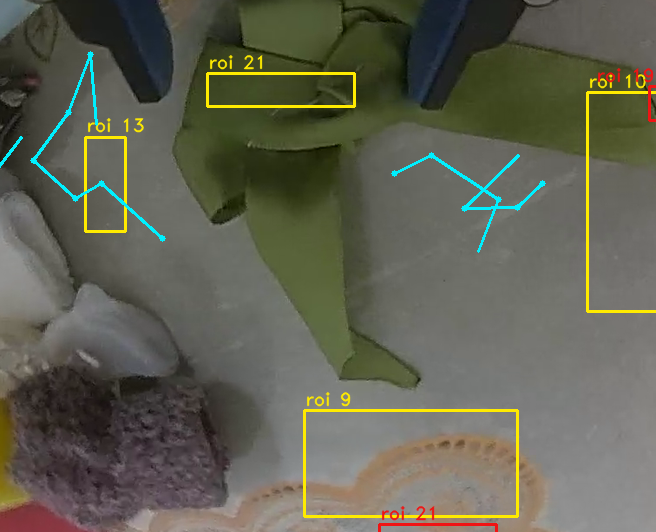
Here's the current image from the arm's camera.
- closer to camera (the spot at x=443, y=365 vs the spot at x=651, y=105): the spot at x=651, y=105
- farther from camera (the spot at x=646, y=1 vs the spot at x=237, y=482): the spot at x=237, y=482
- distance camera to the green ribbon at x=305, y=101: 12.2 cm
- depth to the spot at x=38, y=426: 12.4 cm
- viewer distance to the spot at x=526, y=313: 14.7 cm
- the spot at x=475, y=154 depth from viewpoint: 13.1 cm
